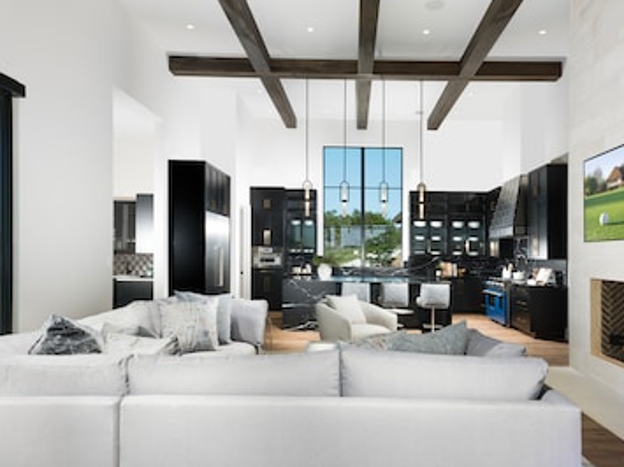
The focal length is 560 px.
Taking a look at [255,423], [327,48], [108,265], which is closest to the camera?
[255,423]

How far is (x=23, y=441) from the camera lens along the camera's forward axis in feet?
6.35

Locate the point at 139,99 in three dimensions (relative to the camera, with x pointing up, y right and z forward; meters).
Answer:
(1.52, -1.94, 6.65)

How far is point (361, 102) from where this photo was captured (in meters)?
8.36

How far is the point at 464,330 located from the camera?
98.6 inches

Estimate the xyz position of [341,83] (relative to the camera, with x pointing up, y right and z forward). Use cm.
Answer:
(231, 48, 879)

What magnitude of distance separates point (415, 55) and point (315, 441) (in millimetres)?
6344

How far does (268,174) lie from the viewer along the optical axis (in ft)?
37.7

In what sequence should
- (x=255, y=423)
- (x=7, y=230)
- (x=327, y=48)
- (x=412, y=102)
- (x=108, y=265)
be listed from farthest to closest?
(x=412, y=102), (x=327, y=48), (x=108, y=265), (x=7, y=230), (x=255, y=423)

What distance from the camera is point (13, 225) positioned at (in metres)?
4.33

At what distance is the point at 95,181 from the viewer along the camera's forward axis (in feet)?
18.2

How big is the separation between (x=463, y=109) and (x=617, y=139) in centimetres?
594

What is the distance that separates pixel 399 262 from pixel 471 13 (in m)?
6.26

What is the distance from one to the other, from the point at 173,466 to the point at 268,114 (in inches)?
388

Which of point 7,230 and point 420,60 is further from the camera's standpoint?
point 420,60

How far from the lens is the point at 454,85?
762cm

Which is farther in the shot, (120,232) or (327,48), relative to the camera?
(120,232)

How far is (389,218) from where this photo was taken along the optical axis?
11.6 m

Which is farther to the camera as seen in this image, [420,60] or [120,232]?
[120,232]

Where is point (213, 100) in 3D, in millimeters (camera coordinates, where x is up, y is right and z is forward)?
(2044, -1500, 8972)

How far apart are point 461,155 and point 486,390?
10.0 metres

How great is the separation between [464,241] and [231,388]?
9.86m

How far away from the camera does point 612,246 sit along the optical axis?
4.47 m
